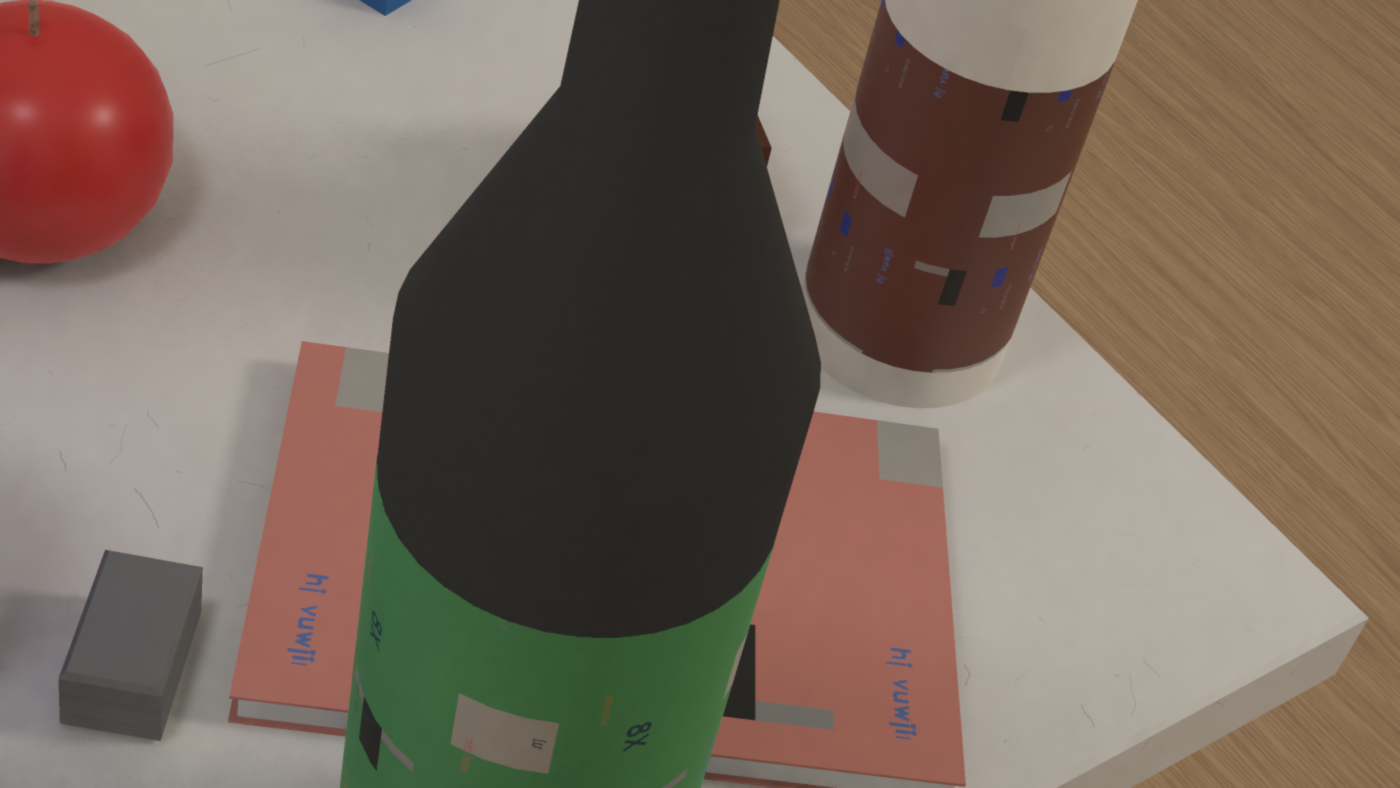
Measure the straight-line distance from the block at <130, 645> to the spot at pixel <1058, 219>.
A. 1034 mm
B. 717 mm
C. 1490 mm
C
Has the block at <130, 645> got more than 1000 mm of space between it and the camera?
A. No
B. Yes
A
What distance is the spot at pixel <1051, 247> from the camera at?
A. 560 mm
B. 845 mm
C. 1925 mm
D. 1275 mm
C
